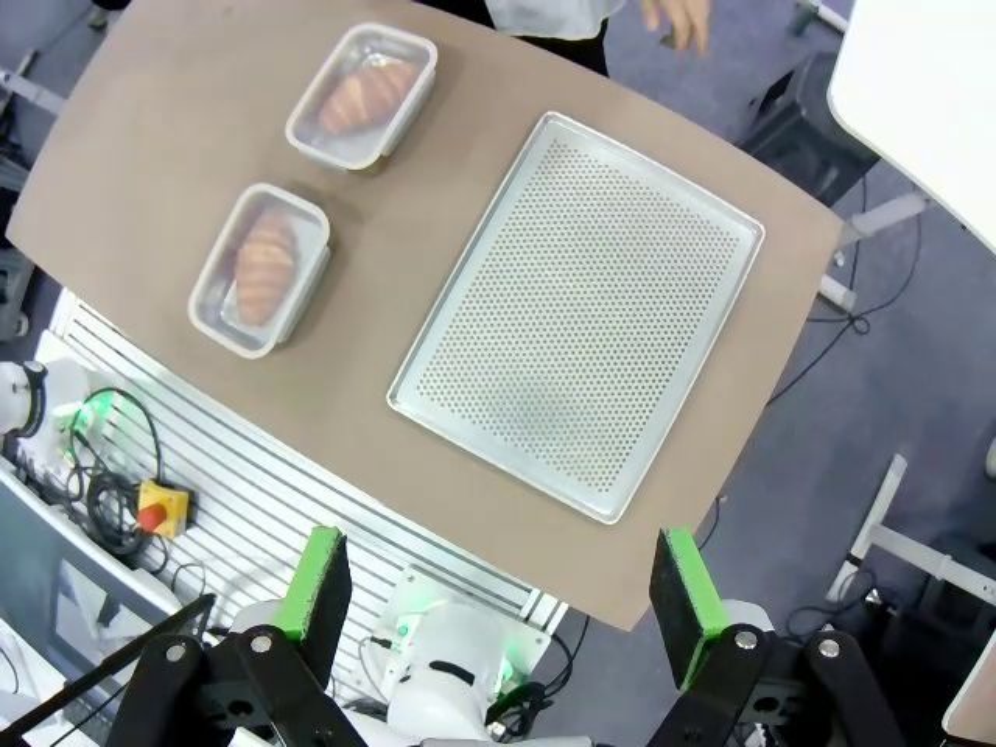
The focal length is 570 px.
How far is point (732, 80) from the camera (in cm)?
149.9
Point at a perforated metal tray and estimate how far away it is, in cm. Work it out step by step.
Pixel: (579, 312)
Edges: (462, 253), (695, 378)
Apparent size = √((695 - 462)² + (378 - 253)²) = 264 px
True size ≈ 30.9 cm
Distance from the camera = focal length × true size / apparent size = 570 × 30.9 / 264 = 66.7 cm
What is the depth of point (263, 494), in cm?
81.2
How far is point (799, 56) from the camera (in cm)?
147.6
